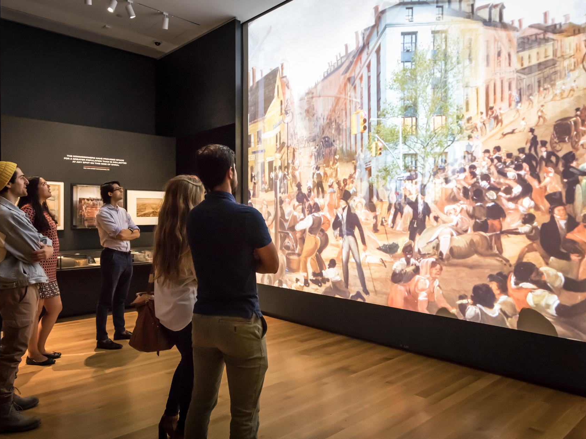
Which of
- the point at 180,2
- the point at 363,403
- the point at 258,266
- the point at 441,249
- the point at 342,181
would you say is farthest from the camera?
the point at 180,2

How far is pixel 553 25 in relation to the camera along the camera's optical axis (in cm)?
345

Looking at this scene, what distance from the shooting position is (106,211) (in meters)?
4.49

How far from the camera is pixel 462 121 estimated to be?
4008mm

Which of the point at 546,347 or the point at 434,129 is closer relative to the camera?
the point at 546,347

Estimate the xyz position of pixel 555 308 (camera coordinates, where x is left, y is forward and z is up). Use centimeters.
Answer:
(-210, 349, -72)

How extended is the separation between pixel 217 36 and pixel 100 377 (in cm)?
526

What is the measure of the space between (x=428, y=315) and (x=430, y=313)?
0.04 m

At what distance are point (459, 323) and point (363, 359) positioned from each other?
98 cm

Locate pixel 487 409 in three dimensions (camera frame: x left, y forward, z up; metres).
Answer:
(-1.39, 3.12, -1.36)

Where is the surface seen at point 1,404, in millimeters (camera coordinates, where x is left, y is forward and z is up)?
(1800, 2640, -1141)

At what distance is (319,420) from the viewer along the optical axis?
2917 millimetres

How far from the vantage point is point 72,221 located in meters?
6.39

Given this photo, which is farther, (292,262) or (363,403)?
(292,262)

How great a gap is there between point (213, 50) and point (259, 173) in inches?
86.4

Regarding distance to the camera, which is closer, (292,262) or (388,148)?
(388,148)

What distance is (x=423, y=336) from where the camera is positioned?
4369 mm

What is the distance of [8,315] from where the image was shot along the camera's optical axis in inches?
103

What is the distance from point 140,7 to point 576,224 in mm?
6028

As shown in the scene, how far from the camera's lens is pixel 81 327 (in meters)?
5.43

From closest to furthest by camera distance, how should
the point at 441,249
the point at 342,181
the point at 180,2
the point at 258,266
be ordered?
the point at 258,266 < the point at 441,249 < the point at 342,181 < the point at 180,2

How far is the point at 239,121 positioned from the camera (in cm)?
658

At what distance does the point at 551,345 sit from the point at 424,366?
41.9 inches
